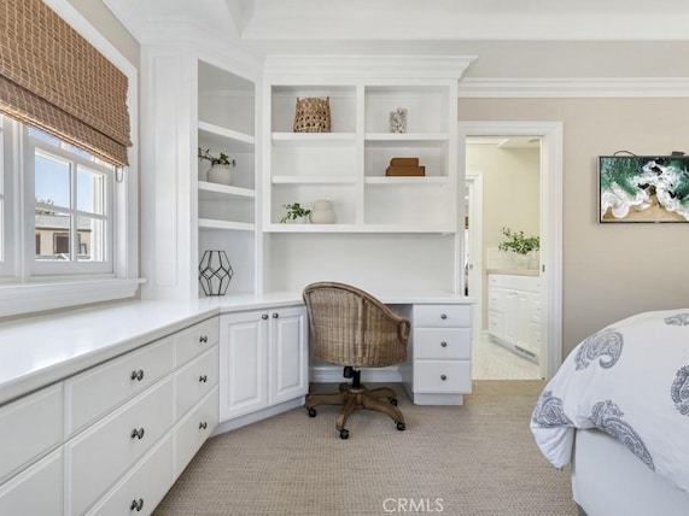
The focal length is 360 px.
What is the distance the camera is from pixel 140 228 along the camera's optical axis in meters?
2.23

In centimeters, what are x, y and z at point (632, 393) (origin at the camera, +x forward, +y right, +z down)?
(101, 79, 37)

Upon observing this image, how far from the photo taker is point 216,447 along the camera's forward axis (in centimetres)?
190

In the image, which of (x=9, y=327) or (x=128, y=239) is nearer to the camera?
(x=9, y=327)

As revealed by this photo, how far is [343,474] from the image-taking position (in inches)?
66.5

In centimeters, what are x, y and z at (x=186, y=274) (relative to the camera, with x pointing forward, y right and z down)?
(224, -97, 10)

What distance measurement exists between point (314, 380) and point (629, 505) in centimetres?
216

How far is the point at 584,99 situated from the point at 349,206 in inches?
82.4

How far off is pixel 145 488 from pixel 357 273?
199 cm

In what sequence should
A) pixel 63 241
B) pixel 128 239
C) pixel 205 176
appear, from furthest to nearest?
pixel 205 176 → pixel 128 239 → pixel 63 241

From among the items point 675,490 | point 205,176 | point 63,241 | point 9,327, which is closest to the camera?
point 675,490

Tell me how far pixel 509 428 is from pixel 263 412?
1.47 metres

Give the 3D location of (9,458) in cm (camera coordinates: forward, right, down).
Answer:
(75, -69, 41)

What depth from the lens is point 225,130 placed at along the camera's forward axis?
94.7 inches

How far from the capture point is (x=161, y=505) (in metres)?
1.48

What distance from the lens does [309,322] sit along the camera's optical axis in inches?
92.3

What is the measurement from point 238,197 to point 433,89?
167cm

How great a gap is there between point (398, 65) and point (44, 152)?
2.17 metres

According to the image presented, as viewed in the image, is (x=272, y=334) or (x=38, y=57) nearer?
(x=38, y=57)

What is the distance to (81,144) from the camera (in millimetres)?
1628

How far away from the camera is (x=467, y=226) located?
16.1ft

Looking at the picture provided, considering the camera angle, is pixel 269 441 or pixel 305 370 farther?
pixel 305 370

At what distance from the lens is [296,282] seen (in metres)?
2.93
